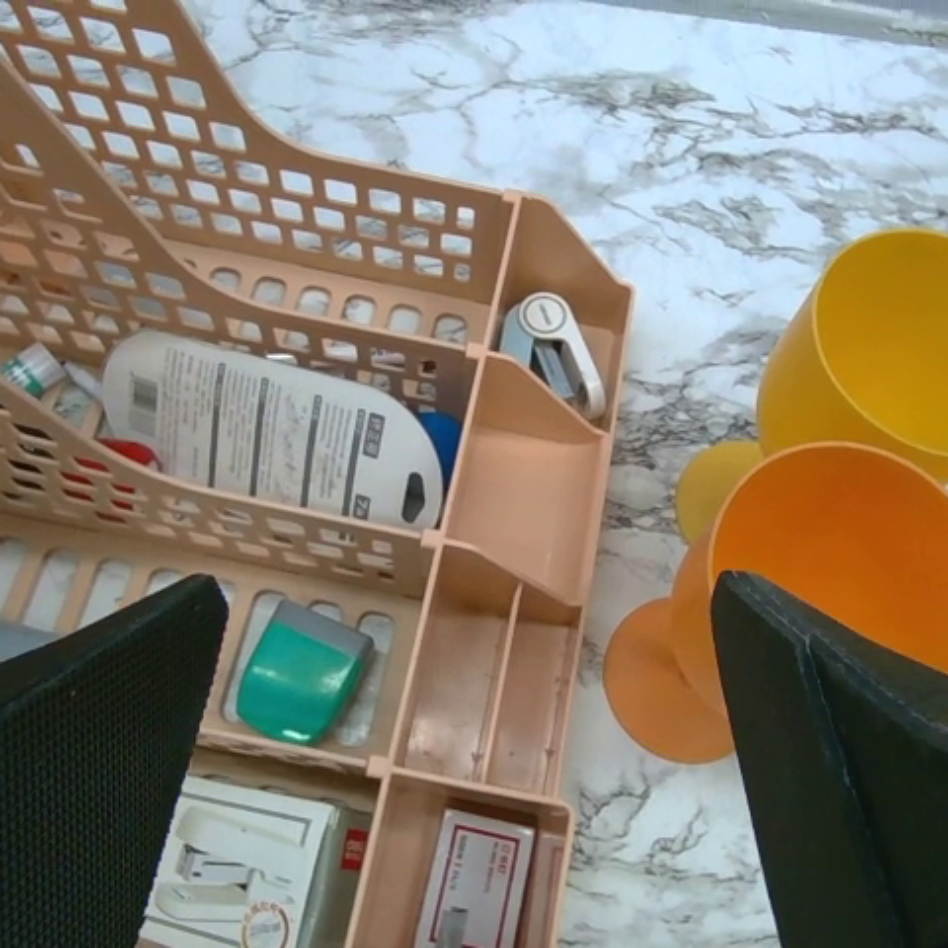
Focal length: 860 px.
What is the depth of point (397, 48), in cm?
52.0
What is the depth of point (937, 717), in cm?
8.2
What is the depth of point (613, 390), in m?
0.40
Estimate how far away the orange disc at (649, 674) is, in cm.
37.0
